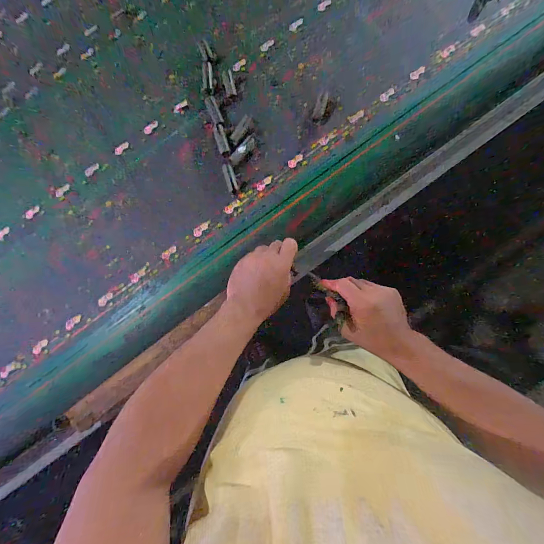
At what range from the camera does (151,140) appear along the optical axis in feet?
1.961

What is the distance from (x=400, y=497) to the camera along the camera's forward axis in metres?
0.219

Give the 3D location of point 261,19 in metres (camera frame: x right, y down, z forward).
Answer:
(-0.023, -0.535, 0.600)

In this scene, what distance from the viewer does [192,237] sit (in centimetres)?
55.3

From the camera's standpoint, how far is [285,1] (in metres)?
0.605

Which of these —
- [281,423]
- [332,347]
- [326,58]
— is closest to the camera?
[281,423]

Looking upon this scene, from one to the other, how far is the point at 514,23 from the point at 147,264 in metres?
0.857

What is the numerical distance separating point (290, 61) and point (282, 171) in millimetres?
246

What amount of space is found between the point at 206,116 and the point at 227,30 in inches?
7.74

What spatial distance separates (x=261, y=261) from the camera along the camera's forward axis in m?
0.441

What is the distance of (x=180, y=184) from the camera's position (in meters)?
0.559

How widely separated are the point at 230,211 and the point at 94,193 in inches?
11.01

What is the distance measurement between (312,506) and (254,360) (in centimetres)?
21.0

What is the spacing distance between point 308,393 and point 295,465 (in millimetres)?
85

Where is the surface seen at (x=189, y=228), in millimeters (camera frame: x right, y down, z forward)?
(-161, -84, 552)

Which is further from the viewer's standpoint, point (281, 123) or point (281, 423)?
point (281, 123)

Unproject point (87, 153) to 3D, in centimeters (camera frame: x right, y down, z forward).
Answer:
(-36.8, -23.7, 56.5)

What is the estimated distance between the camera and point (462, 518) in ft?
0.646

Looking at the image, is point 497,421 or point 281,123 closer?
point 497,421

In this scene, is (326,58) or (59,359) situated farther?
(326,58)

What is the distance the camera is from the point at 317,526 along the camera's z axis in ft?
0.690

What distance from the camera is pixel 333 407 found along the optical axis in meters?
0.310

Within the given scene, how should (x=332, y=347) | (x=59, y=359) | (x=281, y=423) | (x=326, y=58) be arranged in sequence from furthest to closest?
1. (x=326, y=58)
2. (x=59, y=359)
3. (x=332, y=347)
4. (x=281, y=423)
